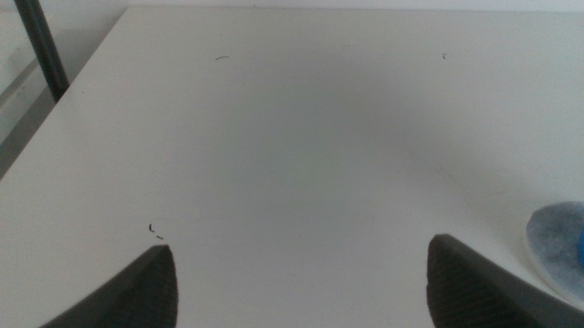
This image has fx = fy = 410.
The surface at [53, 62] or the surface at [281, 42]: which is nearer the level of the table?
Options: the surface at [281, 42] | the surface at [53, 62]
the surface at [281, 42]
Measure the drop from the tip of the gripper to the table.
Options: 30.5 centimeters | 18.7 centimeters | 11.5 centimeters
11.5 centimeters
